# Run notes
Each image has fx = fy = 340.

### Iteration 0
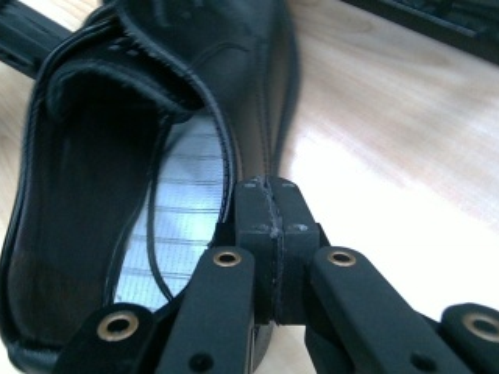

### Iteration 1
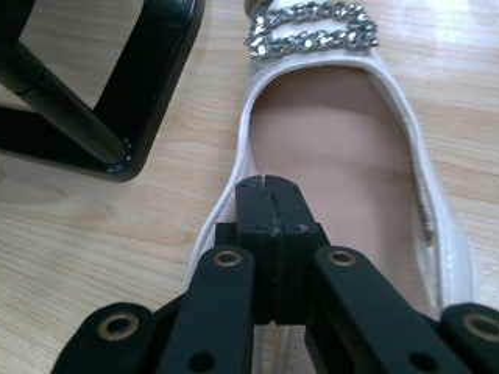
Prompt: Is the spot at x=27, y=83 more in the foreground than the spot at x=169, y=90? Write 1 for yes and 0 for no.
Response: 1

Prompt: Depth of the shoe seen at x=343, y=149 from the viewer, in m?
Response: 0.171

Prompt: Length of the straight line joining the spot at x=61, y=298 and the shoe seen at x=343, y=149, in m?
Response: 0.164

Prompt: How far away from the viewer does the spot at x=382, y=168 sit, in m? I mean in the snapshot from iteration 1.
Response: 0.165

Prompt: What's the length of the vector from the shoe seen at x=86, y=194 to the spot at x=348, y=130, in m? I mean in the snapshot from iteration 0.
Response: 0.142

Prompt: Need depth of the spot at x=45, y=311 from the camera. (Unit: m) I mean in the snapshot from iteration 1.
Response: 0.171

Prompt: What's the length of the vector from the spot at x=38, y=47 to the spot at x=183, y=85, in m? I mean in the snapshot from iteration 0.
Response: 0.069

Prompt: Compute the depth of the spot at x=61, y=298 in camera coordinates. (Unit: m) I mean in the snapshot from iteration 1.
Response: 0.172

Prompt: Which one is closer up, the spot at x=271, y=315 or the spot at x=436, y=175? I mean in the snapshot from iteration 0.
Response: spot at x=271, y=315

